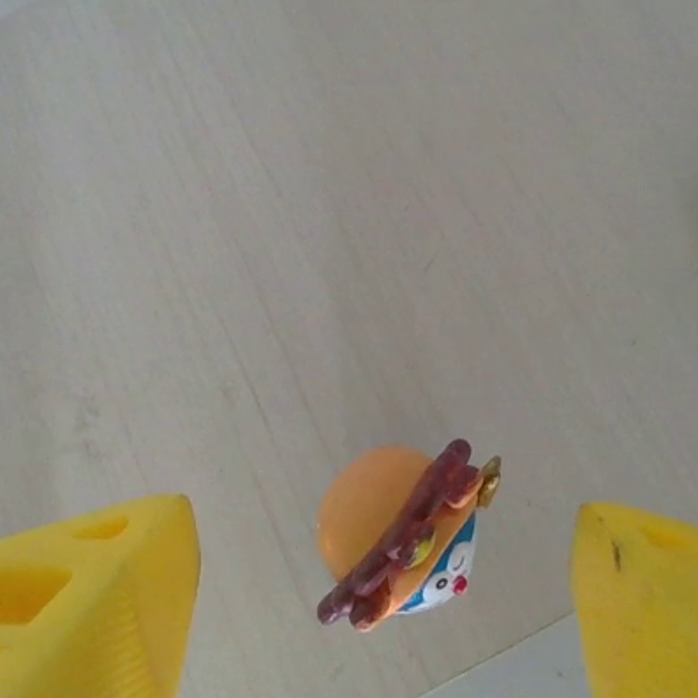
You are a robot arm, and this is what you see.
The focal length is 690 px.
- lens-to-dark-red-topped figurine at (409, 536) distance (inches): 4
